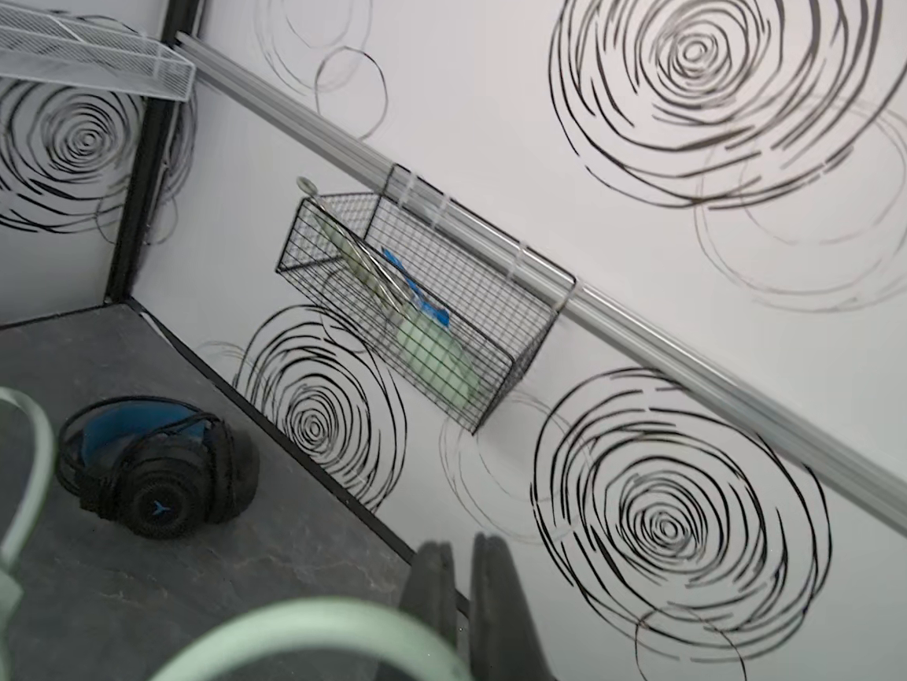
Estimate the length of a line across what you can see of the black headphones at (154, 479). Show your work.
Actual size ≈ 17.3 cm
Opposite edges: (147, 536), (166, 398)
Size in pixels = √((166 - 147)² + (536 - 398)²) = 139 px
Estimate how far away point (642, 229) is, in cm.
57.0
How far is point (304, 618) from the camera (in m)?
0.08
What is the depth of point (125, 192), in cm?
86.9
